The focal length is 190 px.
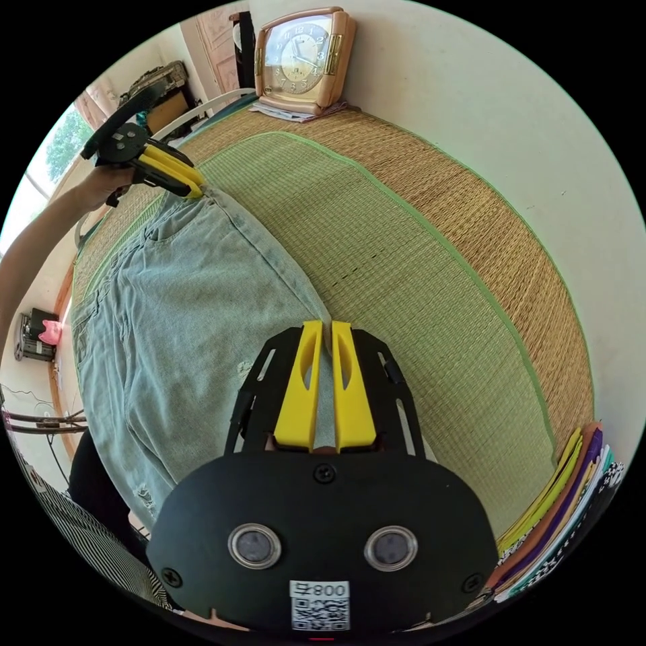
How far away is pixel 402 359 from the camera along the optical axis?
0.174m

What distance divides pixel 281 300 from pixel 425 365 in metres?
0.159

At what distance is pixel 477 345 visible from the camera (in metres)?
0.167

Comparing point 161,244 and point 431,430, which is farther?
point 161,244

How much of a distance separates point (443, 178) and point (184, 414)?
1.632 ft

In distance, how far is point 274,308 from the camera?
0.608ft

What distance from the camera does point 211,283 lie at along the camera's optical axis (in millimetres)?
192

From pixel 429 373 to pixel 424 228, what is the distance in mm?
175

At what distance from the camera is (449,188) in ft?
0.687

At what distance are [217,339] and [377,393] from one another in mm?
169

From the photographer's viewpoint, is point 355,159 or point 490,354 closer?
point 490,354

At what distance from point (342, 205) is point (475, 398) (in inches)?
11.02

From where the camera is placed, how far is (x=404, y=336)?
0.180m

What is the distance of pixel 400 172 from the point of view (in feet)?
0.722

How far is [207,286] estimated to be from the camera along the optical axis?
192 mm

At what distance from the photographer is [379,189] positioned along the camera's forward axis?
21.6 cm

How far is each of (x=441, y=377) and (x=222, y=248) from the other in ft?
0.933

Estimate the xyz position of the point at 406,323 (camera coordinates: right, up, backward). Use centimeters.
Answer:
(8.8, 0.6, -18.2)

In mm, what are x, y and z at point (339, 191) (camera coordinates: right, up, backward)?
(27, 189, -220)

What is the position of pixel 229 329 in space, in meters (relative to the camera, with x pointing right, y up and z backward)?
(-0.093, 0.000, -0.182)
